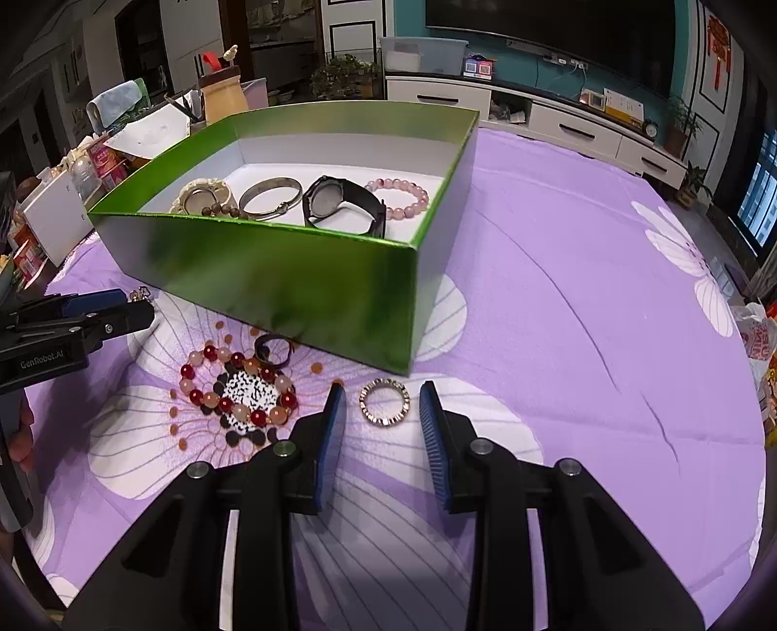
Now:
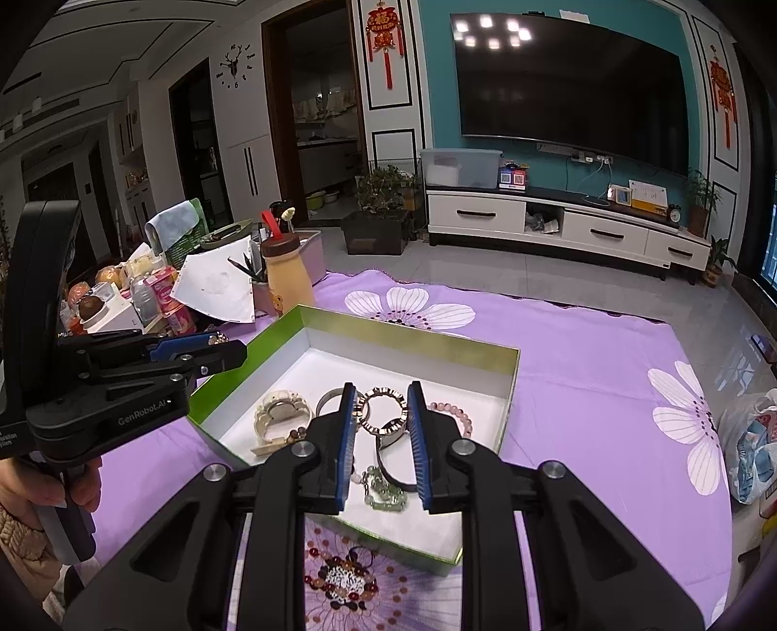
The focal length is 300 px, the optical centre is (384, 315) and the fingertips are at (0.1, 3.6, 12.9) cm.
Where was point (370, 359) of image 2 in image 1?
[311, 157]
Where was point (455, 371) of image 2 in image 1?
[406, 149]
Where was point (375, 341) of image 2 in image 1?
[315, 130]
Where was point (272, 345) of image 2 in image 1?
[197, 154]
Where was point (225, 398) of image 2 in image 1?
[142, 206]
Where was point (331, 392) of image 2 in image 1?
[262, 183]
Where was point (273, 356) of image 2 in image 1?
[197, 166]
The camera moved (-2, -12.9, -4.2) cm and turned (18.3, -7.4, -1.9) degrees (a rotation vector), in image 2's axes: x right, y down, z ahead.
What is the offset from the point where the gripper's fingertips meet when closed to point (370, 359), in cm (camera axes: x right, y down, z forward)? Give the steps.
Same point in image 1: (311, 157)
Lens distortion: too large to triangulate
Estimated depth ≈ 36.6 cm
Right of the camera = (x − centre x) × depth ÷ focal length = (370 − 384) × 36.6 ÷ 300 = -1.7 cm
Down from the camera = (y − centre y) × depth ÷ focal length = (359 − 315) × 36.6 ÷ 300 = 5.4 cm
From the fingertips = (right, down, depth) − fingertips = (-1.7, 5.4, 36.6) − (0.1, 3.6, 12.9) = (-1.8, 1.8, 23.7) cm
If I closed now, would that point be between the fingertips? no
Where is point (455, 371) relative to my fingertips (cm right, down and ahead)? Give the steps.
Same point in image 1: (406, 149)
Lens distortion: too large to triangulate
Estimated depth ≈ 31.4 cm
Right of the camera ≈ 7.8 cm
Down from the camera ≈ 6.0 cm
From the fingertips = (right, down, depth) − fingertips = (7.8, 6.0, 31.4) − (0.1, 3.6, 12.9) = (7.7, 2.4, 18.5) cm
If I closed now, would that point be between the fingertips? no
